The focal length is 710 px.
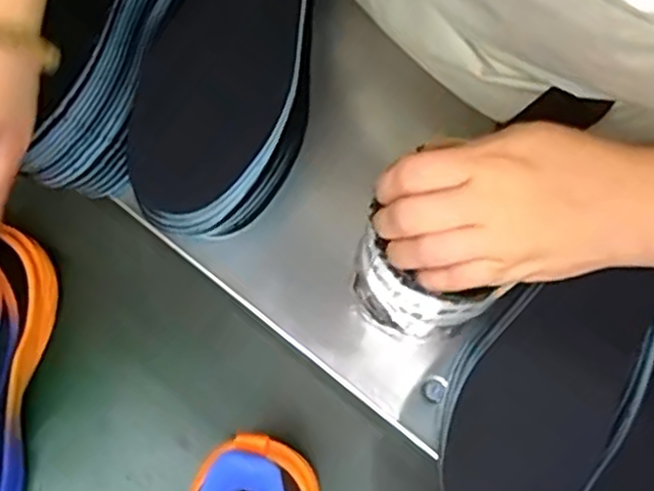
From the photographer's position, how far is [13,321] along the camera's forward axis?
1.398 feet

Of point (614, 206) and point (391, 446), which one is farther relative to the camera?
point (391, 446)

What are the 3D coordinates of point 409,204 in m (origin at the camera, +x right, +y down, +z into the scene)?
(0.035, -0.017, 0.326)

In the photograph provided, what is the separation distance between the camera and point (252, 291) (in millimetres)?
542

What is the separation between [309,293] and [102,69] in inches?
8.61

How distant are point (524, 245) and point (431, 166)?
5.3 centimetres

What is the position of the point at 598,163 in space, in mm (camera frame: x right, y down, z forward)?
(111, -32, 317)

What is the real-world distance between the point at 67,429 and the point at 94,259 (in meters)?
0.118

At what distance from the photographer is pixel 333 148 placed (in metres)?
0.560

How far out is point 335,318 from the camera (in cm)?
53.9

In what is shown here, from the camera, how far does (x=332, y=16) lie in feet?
1.779

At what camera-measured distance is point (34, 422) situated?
0.451m

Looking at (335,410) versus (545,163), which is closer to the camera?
(545,163)

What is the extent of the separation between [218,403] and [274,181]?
15.3cm

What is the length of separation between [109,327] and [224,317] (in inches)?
3.19

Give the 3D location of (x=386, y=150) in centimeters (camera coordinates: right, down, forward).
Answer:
(4.3, -7.1, 56.2)

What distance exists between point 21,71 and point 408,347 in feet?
0.908

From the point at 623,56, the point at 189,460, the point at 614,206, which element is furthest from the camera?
the point at 189,460

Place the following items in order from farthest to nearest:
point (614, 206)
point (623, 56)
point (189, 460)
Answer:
1. point (189, 460)
2. point (614, 206)
3. point (623, 56)

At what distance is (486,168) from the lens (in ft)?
1.062

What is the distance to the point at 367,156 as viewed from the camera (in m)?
0.562

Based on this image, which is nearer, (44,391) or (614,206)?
(614,206)

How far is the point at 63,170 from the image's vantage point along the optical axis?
44.0 centimetres
